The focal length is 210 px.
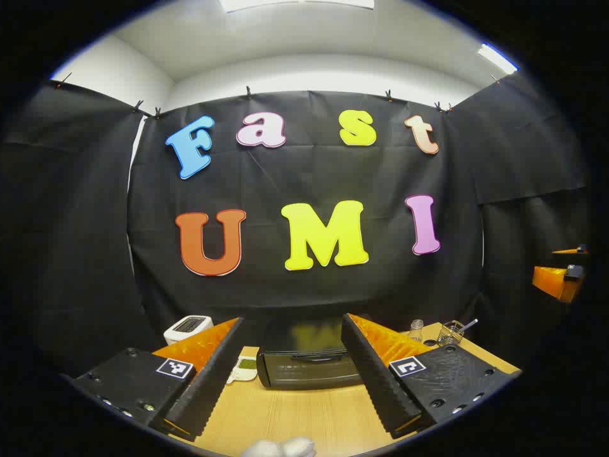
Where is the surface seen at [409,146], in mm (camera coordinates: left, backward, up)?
(-518, -819, 456)

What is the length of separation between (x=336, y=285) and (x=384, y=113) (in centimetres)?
97.1

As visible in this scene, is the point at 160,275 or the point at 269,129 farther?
the point at 269,129

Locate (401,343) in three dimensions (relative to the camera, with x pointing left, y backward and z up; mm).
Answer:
(-58, -92, -75)

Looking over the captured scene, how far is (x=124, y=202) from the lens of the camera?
57.1 cm

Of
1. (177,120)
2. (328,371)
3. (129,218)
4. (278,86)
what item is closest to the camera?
(328,371)

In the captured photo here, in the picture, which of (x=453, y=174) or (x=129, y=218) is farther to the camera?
(x=453, y=174)

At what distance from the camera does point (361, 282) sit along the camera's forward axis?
2.432 ft

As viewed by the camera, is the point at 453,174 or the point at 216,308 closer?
the point at 216,308

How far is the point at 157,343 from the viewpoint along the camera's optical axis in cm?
59.3

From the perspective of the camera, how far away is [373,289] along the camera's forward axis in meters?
0.739

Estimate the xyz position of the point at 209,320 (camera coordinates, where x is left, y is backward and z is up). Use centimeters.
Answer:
(33.4, -59.2, -36.9)

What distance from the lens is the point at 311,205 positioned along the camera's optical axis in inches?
30.74

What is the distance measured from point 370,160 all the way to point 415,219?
0.345 meters

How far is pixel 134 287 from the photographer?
0.561 metres

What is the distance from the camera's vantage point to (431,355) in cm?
6.6

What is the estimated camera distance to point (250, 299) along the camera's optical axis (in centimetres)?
69.5

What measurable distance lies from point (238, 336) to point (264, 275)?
61.6 cm

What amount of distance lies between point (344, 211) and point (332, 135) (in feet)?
1.267

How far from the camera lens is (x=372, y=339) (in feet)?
0.333

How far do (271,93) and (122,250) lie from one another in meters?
1.038

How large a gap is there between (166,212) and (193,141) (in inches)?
14.80

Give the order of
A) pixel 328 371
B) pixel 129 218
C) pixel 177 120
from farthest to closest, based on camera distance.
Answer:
pixel 177 120, pixel 129 218, pixel 328 371
